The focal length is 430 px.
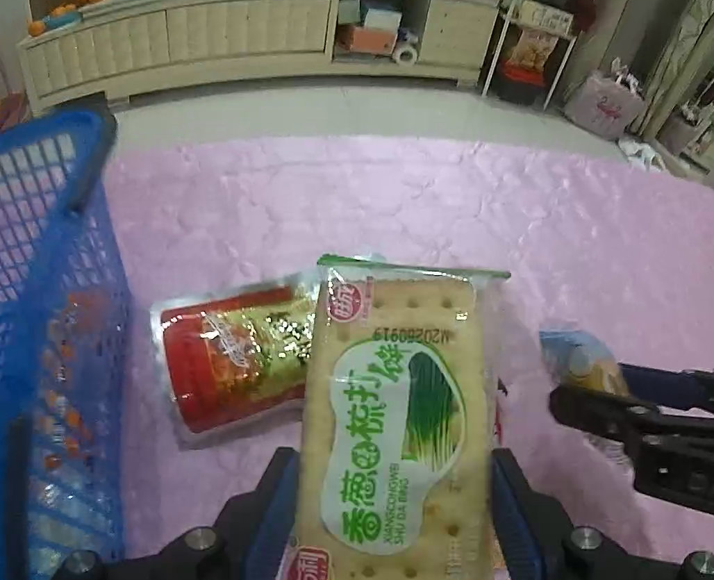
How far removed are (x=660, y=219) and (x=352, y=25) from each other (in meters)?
1.29

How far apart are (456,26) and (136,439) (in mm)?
1601

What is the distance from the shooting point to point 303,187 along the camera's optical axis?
1.125ft

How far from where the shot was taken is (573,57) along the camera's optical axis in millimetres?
1374

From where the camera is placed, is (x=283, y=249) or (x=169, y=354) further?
(x=283, y=249)

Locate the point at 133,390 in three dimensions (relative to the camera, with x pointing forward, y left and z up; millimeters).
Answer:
(220, 132, -55)

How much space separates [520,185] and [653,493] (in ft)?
1.12

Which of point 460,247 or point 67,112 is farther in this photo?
point 460,247

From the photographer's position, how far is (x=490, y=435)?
11.1cm

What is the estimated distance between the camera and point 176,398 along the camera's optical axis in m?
0.20

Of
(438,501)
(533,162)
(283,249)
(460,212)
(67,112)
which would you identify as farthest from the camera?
(533,162)

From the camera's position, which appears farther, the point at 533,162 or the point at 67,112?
the point at 533,162

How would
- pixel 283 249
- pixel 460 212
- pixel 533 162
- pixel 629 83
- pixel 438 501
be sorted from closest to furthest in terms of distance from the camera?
pixel 438 501
pixel 283 249
pixel 460 212
pixel 533 162
pixel 629 83

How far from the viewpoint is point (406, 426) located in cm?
11.0

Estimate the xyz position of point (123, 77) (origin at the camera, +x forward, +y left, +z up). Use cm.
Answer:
(119.9, 82.1, 76.8)

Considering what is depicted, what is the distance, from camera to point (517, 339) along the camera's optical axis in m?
0.27

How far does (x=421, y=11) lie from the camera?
4.186 feet

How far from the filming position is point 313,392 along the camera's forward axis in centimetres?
12.0

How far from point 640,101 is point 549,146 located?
546 mm

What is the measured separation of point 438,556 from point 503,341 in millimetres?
192

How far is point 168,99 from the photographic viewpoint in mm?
1291

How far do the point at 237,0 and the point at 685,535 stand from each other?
1563 millimetres

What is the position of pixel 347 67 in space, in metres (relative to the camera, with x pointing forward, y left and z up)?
(1.399, 0.047, 0.811)
